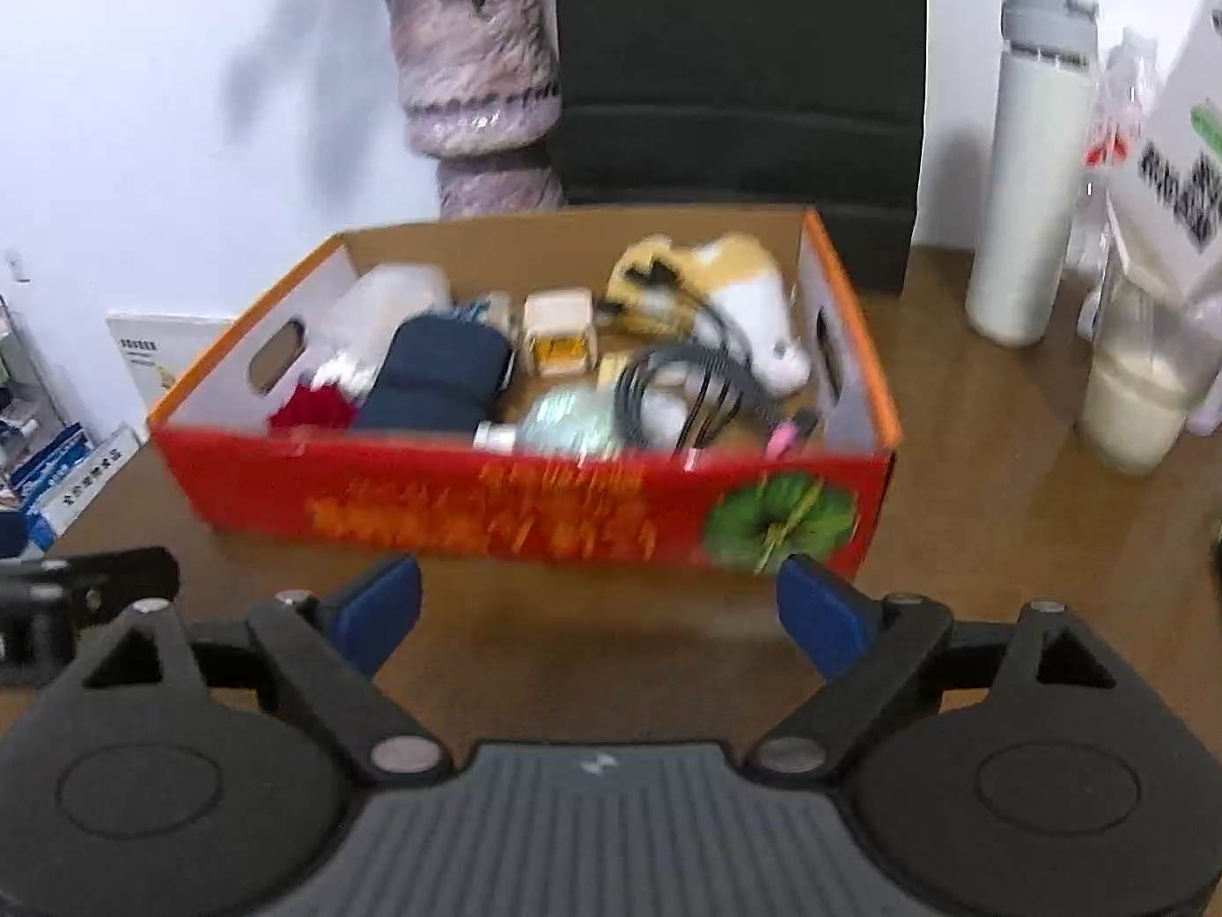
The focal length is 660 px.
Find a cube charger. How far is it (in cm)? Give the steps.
Location: (559, 330)
Edge pixels: (521, 338), (595, 330)
Size in the image = sqrt((595 - 521)^2 + (338 - 330)^2) = 74 px
True size: about 4.1 cm
Depth = focal length * true size / size in the image = 660 * 4.1 / 74 = 36.6 cm
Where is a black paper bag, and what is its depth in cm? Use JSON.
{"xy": [739, 18], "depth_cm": 36.3}
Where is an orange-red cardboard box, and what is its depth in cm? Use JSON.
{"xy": [510, 505], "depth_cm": 23.9}
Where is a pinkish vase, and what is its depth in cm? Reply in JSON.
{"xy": [470, 64], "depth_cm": 41.9}
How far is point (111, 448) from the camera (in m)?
1.133
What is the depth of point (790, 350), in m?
0.320
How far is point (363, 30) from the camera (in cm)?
54.1
